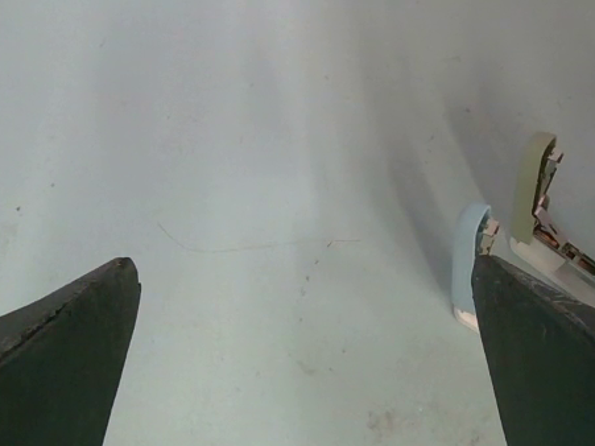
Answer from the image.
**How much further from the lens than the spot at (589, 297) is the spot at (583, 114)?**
around 109 millimeters

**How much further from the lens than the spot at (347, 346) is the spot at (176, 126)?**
around 83 millimeters

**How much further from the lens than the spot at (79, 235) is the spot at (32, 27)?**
around 103 millimeters

